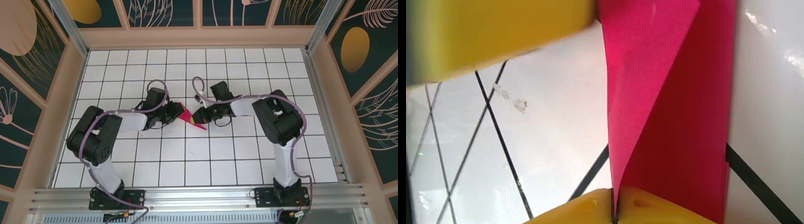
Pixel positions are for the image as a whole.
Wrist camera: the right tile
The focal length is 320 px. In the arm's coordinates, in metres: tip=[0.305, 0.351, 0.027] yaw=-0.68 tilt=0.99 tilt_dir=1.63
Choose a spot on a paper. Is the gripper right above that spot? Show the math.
Paper: at (673, 15)
Going straight down, the gripper lands at: (650, 200)
Error right in the picture ≈ 0.021 m
Error up in the picture ≈ 0.055 m
Picture right, in the arm's axes = (cos(yaw), sin(yaw)) = (cos(-0.68), sin(-0.68)) = (0.778, -0.629)
Picture up, in the arm's axes = (-sin(yaw), cos(yaw)) = (0.629, 0.778)
Move = error right × picture right + error up × picture up = 0.021 × (0.778, -0.629) + 0.055 × (0.629, 0.778) = (0.051, 0.030) m
New position = tip + move = (0.305, 0.351) + (0.051, 0.030) = (0.356, 0.381) m
Length of the move = √(0.051² + 0.030²) = 0.059 m
Lined up (within 0.02 m)? 0.059 ≥ 0.02, so no
